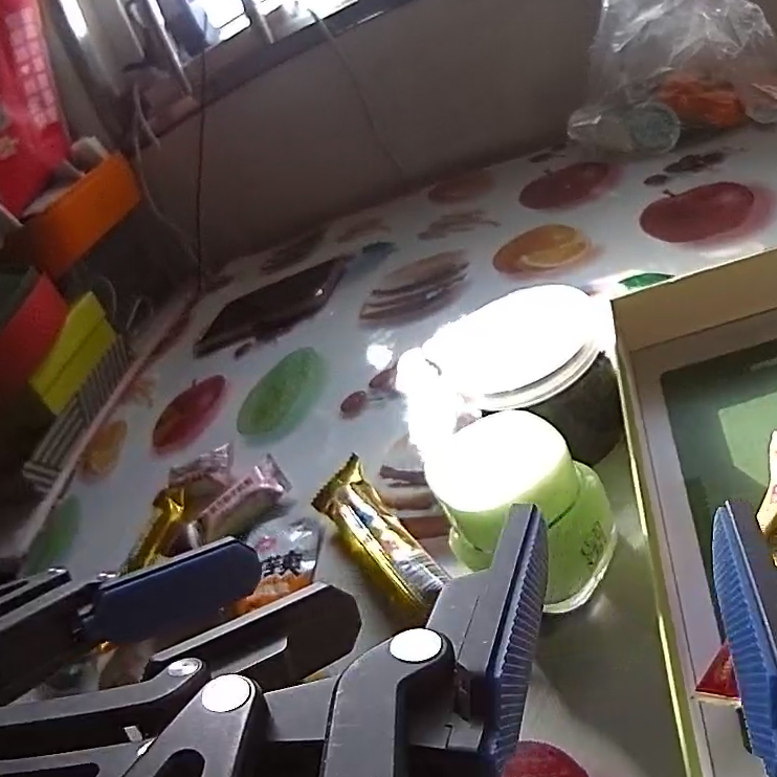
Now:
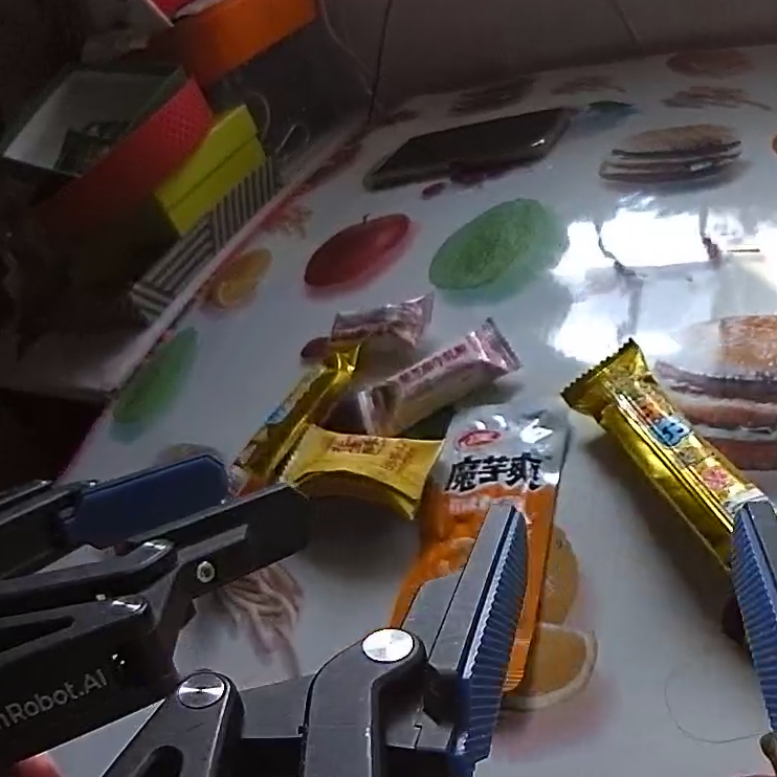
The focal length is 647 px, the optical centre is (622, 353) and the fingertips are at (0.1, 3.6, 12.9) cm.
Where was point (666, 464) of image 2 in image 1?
[361, 543]
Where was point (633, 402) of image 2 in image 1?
[344, 502]
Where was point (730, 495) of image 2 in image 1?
[397, 557]
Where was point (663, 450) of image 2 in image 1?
[358, 534]
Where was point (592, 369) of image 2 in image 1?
[330, 481]
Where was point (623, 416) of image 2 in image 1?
[340, 513]
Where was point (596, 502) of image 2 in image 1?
[340, 579]
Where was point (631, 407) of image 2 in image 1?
[344, 506]
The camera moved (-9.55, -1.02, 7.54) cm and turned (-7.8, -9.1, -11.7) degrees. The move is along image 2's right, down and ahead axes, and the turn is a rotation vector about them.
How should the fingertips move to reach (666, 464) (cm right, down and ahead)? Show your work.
In image 1: (361, 543)
Lens distortion: too large to triangulate
Depth ≈ 20.3 cm
Right of the camera = (x − centre x) × depth / focal length = (666 − 622) × 20.3 / 647 = 1.4 cm
Down from the camera = (y − centre y) × depth / focal length = (464 − 353) × 20.3 / 647 = 3.5 cm
Offset = (right, down, depth) − fingertips = (1.4, 3.5, 20.3) − (0.1, 3.6, 12.9) = (1.3, -0.1, 7.4) cm
Is that point where the fingertips would close? no
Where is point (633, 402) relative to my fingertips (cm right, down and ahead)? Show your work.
In image 1: (344, 502)
Lens distortion: too large to triangulate
Depth ≈ 22.7 cm
Right of the camera = (x − centre x) × depth / focal length = (633 − 622) × 22.7 / 647 = 0.4 cm
Down from the camera = (y − centre y) × depth / focal length = (402 − 353) × 22.7 / 647 = 1.7 cm
Offset = (right, down, depth) − fingertips = (0.4, 1.7, 22.7) − (0.1, 3.6, 12.9) = (0.3, -1.9, 9.8) cm
Is that point where the fingertips would close? no
